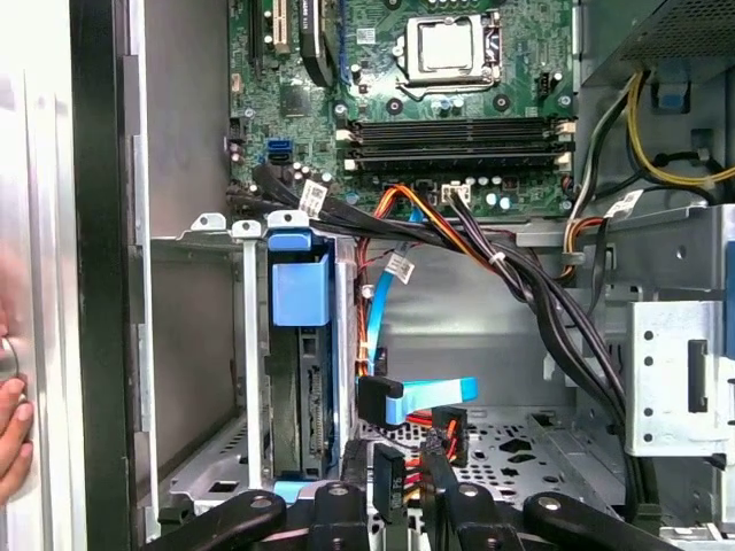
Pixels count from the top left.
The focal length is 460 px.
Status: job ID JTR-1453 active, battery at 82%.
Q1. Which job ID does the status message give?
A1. JTR-1453

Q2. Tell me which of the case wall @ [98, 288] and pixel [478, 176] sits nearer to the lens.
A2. The case wall @ [98, 288].

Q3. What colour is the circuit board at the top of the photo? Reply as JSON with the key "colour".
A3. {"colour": "green"}

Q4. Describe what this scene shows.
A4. The photo looks into an open desktop computer case, with a motherboard at the top and bundles of cables running across the middle. A drive sits in a bay on the left, and a black gripper reaches in from the bottom edge. Part of a person's hand is visible at the far left.

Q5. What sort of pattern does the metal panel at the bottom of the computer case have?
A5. It is perforated with many holes and cut-outs of different shapes.

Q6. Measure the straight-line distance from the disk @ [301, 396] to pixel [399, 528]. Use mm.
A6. 65 mm.

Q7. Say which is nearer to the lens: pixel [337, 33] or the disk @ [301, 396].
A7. The disk @ [301, 396].

